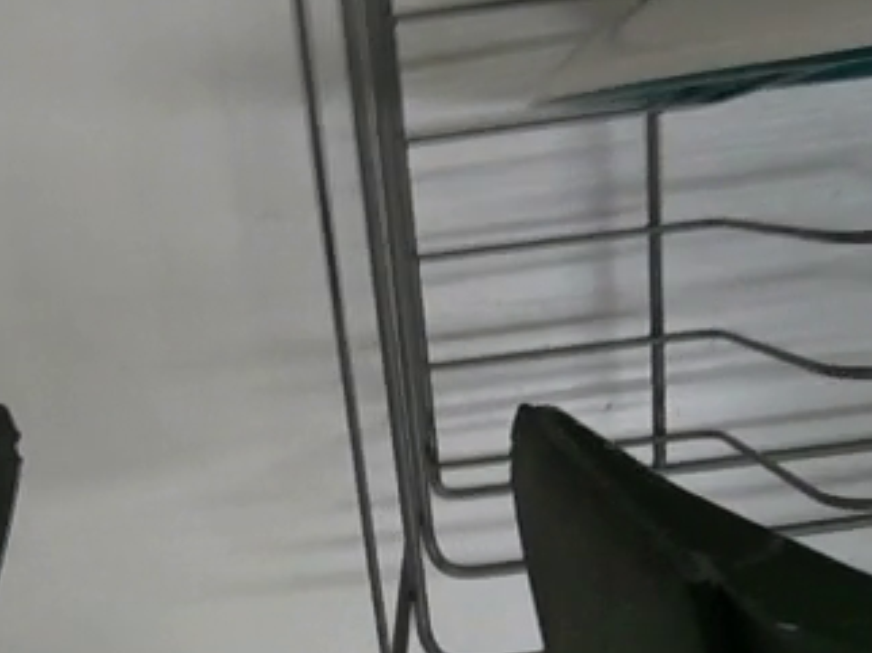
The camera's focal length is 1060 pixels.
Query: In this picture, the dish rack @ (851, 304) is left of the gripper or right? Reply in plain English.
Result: Relative to the end effector, the dish rack @ (851, 304) falls on the right.
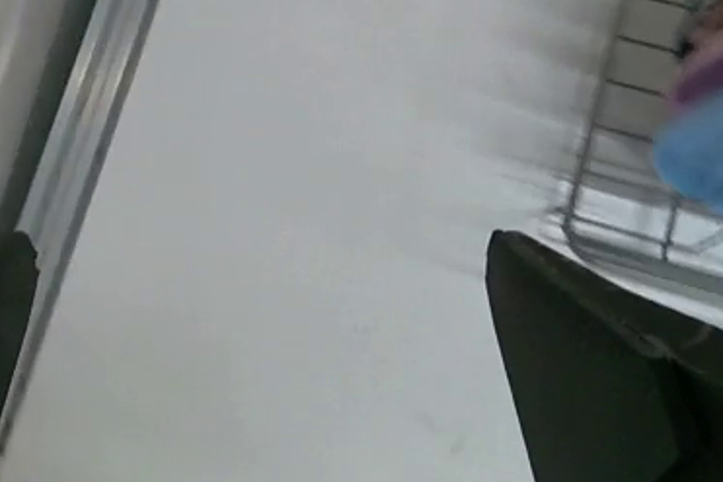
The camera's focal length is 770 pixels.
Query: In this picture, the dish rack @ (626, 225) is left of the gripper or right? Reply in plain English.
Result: Relative to the end effector, the dish rack @ (626, 225) falls on the right.
